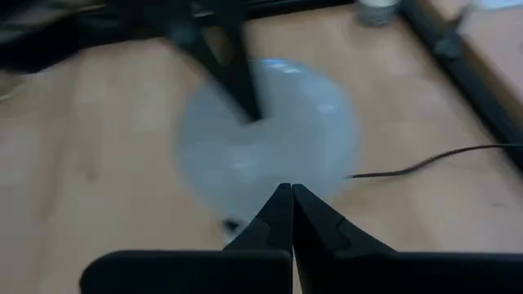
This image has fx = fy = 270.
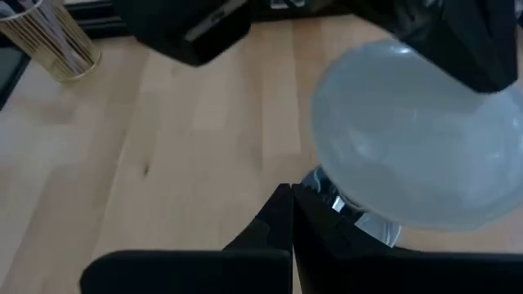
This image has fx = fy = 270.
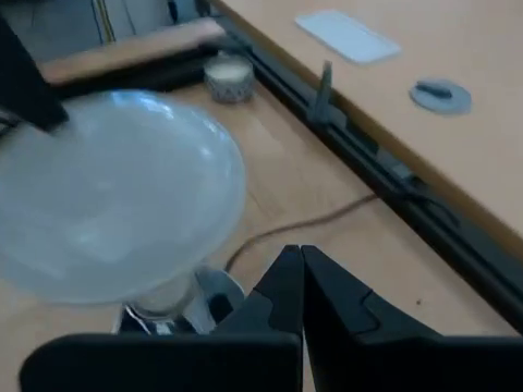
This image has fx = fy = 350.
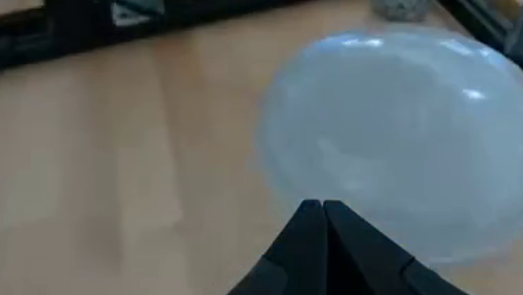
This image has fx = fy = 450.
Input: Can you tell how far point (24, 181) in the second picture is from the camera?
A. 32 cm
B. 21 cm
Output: A
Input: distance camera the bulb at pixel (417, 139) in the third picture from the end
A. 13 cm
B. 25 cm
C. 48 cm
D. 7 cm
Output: A
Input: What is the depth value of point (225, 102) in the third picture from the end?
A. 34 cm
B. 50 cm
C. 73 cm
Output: A
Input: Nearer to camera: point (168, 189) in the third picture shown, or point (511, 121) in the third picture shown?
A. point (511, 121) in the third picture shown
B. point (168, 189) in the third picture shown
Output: B
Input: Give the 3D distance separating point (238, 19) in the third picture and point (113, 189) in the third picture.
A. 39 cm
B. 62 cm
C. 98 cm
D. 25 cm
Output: B
